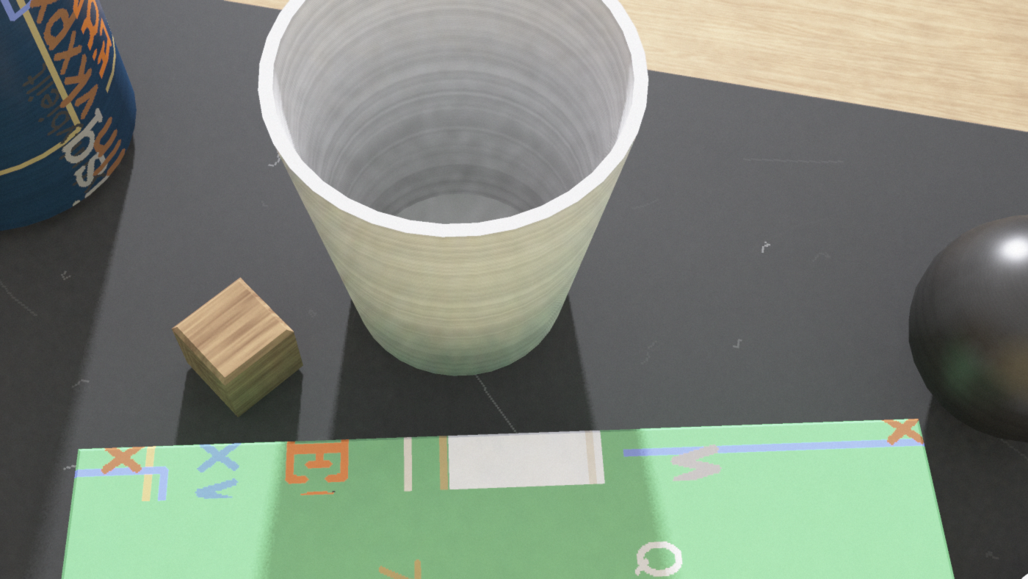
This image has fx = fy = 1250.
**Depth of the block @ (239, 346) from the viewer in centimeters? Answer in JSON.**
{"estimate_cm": 31.2}

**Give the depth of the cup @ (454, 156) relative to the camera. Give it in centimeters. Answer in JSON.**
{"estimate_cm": 34.5}

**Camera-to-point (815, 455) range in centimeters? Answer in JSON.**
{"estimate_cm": 28.7}

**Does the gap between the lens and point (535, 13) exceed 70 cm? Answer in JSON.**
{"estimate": false}

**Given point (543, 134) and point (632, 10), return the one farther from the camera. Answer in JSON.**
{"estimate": "point (632, 10)"}

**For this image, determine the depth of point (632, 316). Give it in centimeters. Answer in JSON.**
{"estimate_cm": 34.4}

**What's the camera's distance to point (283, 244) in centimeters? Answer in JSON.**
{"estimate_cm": 35.3}

